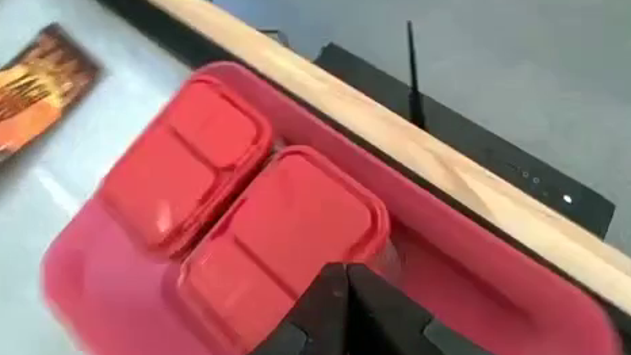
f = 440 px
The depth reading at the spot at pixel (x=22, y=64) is 328 mm.
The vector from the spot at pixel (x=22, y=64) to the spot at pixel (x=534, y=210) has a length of 356 mm.
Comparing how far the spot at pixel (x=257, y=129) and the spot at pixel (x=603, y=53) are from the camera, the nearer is the spot at pixel (x=257, y=129).
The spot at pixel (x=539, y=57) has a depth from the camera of 1087 mm.
